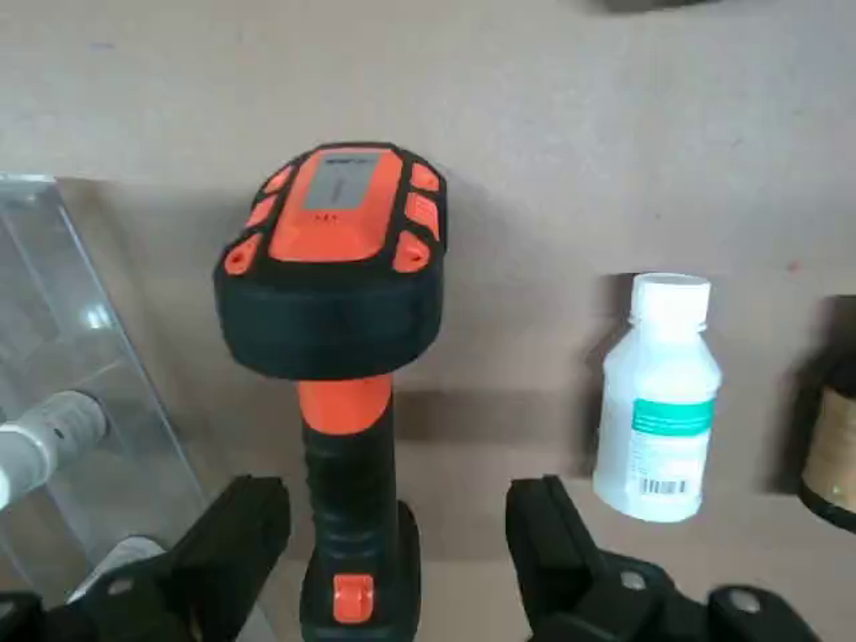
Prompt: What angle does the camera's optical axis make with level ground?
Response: 74 deg.

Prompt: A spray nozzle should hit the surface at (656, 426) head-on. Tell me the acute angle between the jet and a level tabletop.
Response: 72 deg.

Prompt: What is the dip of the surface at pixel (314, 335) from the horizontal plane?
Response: 2 deg.

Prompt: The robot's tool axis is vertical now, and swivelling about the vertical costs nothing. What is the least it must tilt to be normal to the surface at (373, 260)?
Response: 63 deg.

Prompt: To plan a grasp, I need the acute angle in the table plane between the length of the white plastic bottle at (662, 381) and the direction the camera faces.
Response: 4 deg.

